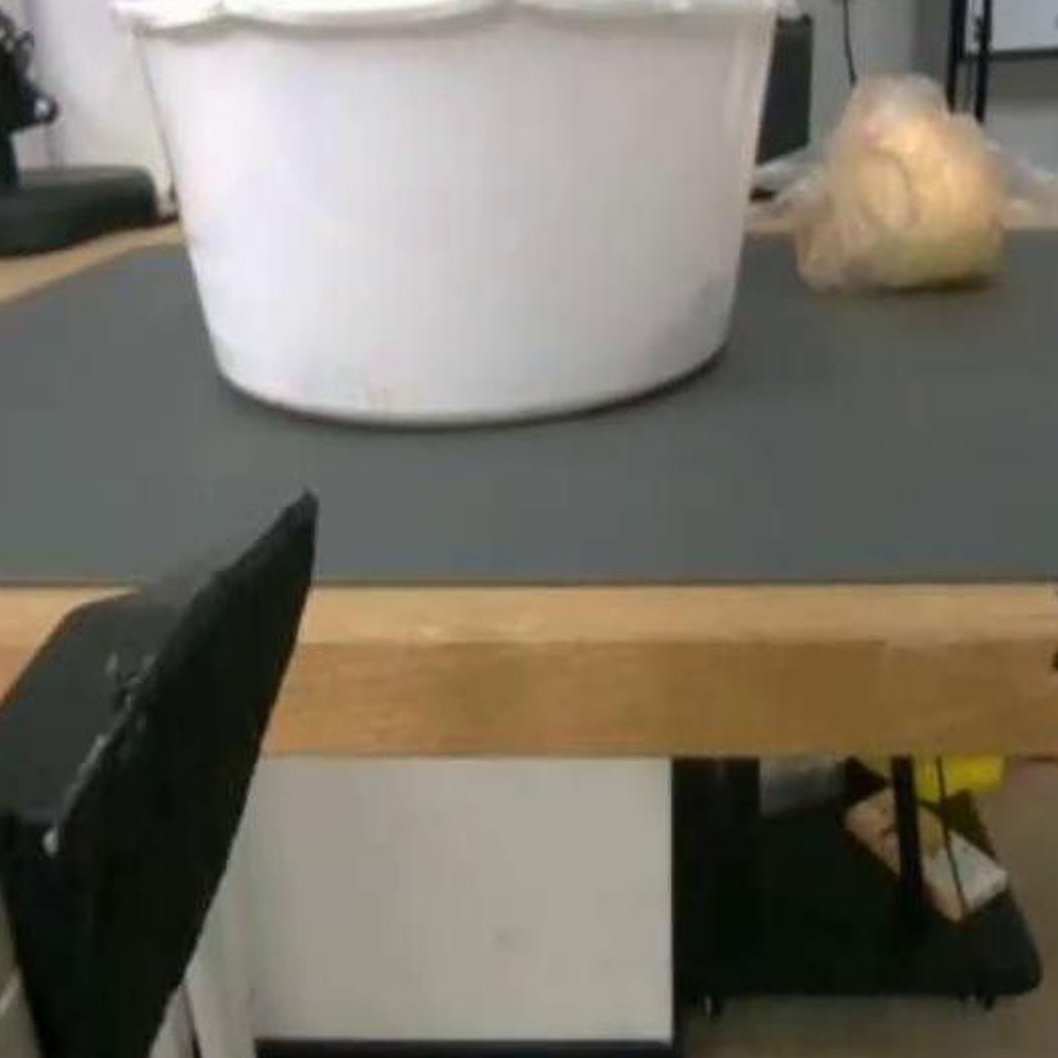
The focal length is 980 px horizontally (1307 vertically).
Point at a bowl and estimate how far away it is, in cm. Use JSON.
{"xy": [453, 197], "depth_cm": 27.2}
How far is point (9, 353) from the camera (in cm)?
39.4
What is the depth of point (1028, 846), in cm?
143.3
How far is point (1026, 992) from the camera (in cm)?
117.0
